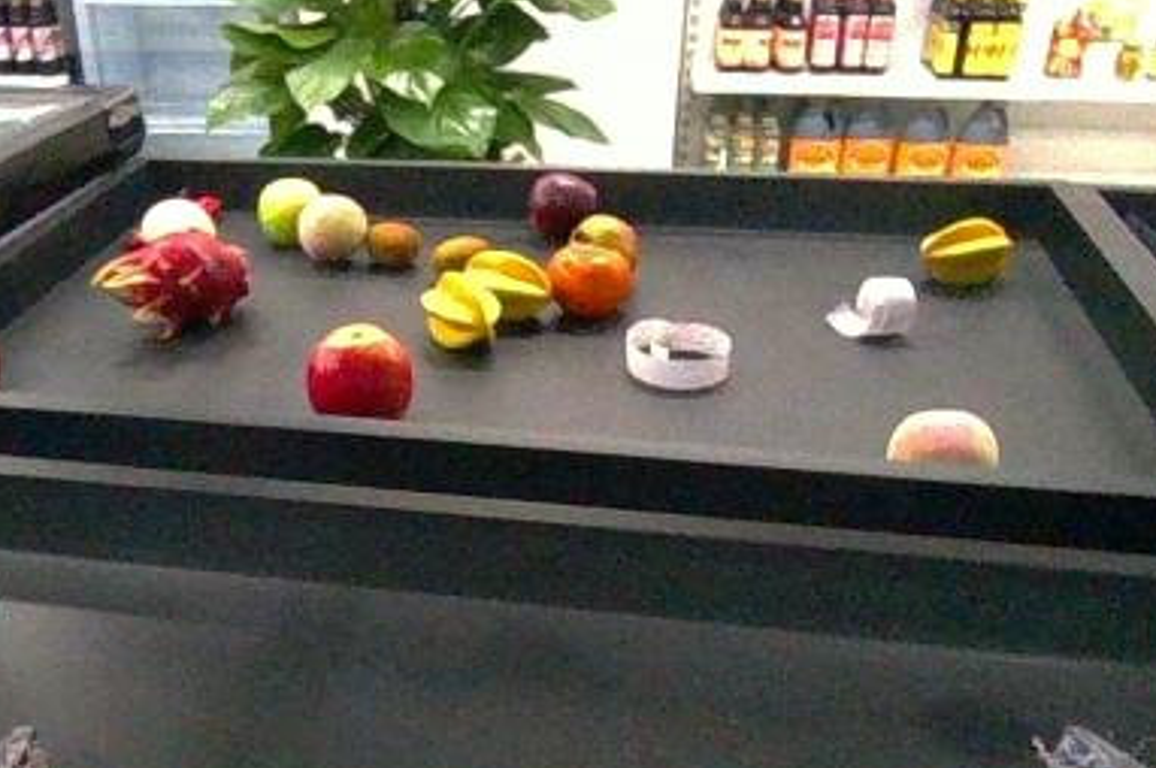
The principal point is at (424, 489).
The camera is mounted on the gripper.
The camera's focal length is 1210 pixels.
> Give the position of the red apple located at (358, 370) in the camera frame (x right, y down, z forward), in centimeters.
(-6.0, -10.7, 108.1)
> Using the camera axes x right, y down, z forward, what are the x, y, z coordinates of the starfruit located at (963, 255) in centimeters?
(59.2, -25.8, 132.0)
